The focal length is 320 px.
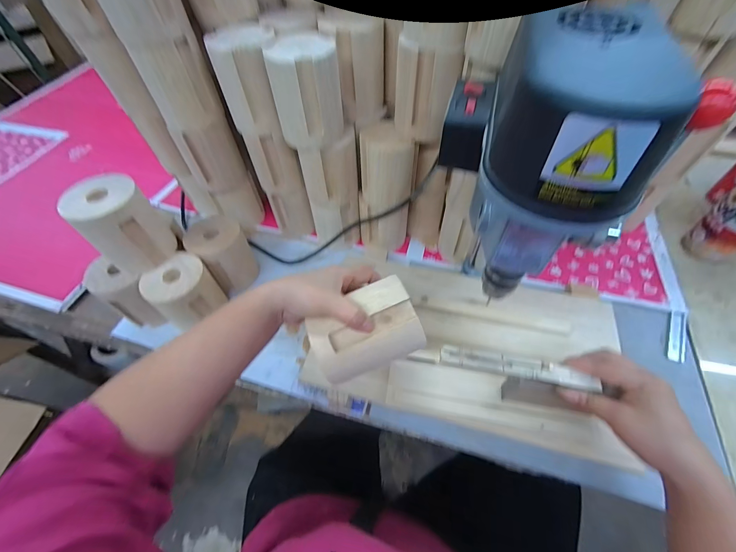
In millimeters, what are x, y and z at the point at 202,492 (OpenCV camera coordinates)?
(-490, 638, 936)

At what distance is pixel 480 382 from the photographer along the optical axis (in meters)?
0.38

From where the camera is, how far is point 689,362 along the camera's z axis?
41.8 cm

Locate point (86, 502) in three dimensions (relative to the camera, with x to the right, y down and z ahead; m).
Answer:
(-0.165, 0.133, 0.185)

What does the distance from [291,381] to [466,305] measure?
261mm

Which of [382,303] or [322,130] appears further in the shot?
[322,130]

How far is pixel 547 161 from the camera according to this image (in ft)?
0.54

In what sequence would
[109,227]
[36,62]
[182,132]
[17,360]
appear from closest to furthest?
[109,227], [182,132], [17,360], [36,62]

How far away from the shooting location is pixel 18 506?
17.7cm

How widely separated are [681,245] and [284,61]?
2.194 ft

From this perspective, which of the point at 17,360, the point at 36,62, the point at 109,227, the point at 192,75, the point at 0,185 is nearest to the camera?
the point at 109,227

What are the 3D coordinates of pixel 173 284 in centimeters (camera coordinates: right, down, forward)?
(-25.1, 1.1, 40.8)

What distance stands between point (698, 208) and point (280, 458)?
854 millimetres

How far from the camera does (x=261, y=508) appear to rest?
0.44 metres

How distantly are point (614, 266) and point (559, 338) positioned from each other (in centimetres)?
20.7

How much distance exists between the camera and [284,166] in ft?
1.52

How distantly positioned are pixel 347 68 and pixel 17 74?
6.767ft

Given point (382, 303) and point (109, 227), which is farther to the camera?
point (109, 227)

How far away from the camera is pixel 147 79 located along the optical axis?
39.6 centimetres

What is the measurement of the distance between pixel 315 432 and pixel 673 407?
0.42m

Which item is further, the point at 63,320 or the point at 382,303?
the point at 63,320

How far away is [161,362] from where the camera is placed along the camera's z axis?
0.858 feet

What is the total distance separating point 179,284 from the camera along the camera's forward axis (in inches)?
16.06
